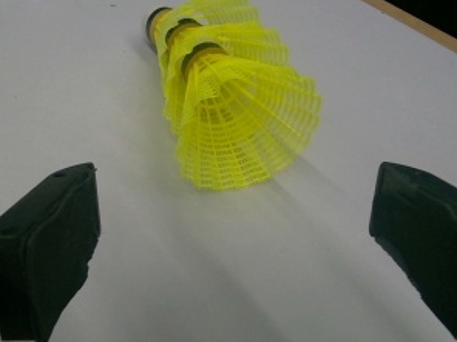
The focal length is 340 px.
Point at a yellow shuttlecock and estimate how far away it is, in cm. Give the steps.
Position in the image: (224, 103)
Edges: (225, 23), (257, 180)
Span in the image = √((257 - 225)² + (180 - 23)²) = 160 px
Real span ≈ 7.7 cm
Depth = focal length · real span / span in the image = 340 · 7.7 / 160 = 16.4 cm
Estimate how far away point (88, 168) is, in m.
0.09
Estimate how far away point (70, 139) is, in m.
0.16
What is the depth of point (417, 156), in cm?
20.0
